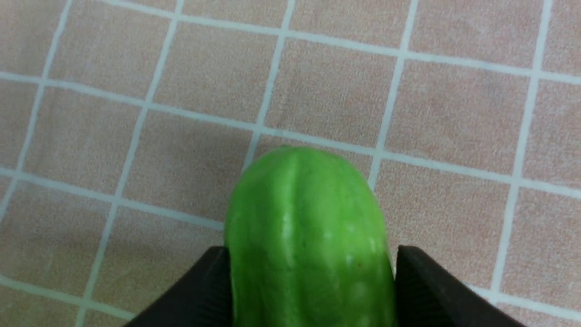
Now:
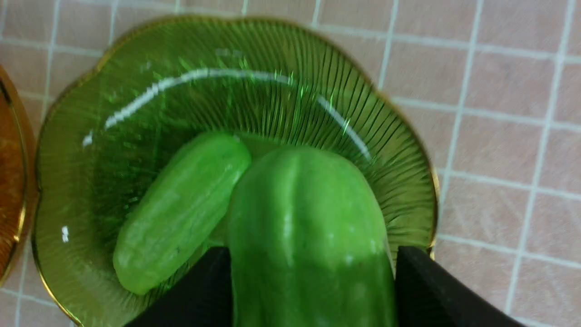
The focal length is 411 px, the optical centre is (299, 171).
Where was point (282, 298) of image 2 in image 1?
moved
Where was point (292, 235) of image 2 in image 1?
moved
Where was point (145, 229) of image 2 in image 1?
out of view
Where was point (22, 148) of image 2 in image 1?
out of view
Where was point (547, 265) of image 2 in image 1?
out of view
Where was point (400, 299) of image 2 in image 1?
on the gripper
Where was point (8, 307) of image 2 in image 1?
out of view
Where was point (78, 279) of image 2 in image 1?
out of view
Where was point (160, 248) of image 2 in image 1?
out of view
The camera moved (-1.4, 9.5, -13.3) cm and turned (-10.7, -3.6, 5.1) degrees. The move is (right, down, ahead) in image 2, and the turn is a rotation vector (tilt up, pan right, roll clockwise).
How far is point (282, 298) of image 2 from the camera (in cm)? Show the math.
Match in image 1: it moved, so can't triangulate
Estimated depth ≈ 10.0 cm
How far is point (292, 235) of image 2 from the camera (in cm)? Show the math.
Match in image 1: it moved, so can't triangulate
Estimated depth ≈ 10.4 cm
